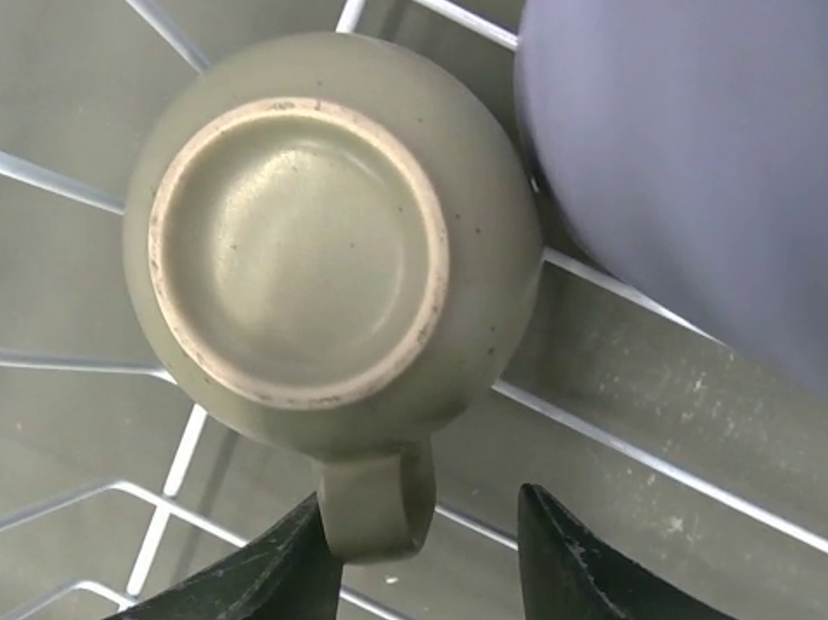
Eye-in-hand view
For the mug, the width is two inches.
